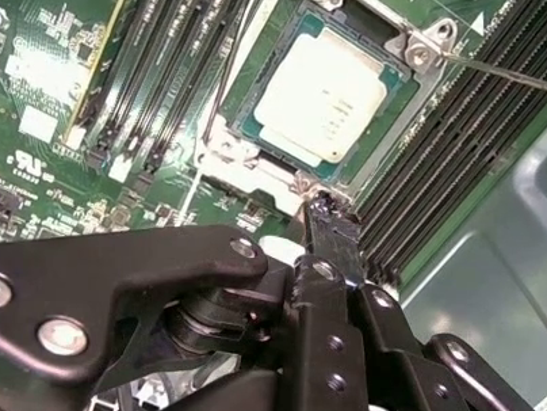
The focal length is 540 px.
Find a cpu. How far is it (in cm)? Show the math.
Position in the image: (321, 88)
Endpoints: (287, 152), (355, 46)
Apparent size = sqrt((355 - 287)**2 + (152 - 46)**2) = 126 px
Physical size ~ 4.9 cm
Depth = focal length * physical size / apparent size = 540 * 4.9 / 126 = 21.0 cm
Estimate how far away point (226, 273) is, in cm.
10.8
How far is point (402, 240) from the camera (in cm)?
25.4
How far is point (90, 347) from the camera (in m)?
0.070
